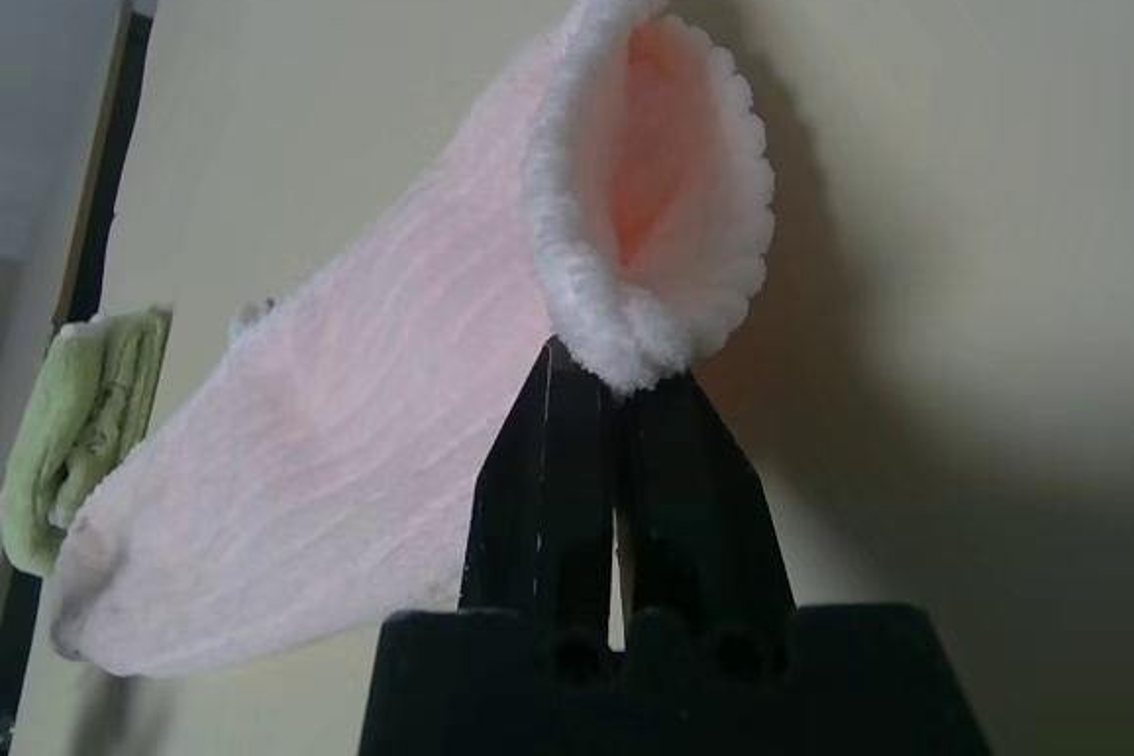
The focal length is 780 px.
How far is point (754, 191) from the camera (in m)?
0.130
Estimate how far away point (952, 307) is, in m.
0.107
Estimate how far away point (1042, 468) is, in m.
0.094
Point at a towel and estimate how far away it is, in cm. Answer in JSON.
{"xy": [91, 401], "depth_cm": 47.4}
